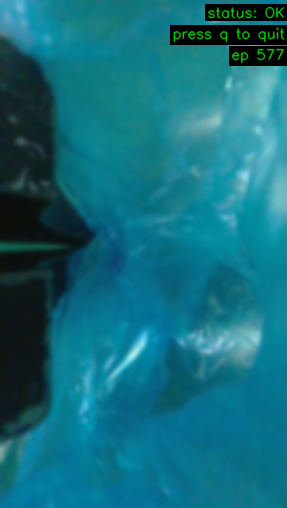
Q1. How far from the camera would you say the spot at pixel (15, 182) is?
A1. About 31 mm

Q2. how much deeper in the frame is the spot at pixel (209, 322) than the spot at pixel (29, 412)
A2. About 95 mm

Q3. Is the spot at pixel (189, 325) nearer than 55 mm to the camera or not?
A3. Nope

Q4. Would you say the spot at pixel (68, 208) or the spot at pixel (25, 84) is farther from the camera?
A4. The spot at pixel (68, 208)

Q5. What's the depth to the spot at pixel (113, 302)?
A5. About 130 mm

